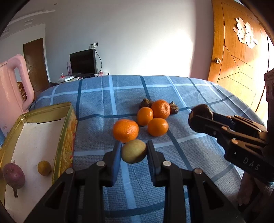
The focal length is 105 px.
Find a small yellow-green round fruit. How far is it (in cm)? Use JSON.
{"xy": [134, 151], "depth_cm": 10.0}
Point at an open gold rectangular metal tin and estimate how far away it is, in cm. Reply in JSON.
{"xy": [67, 137], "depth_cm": 15.0}
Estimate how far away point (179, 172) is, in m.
0.065
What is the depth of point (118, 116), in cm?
25.5
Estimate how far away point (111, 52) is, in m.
1.337
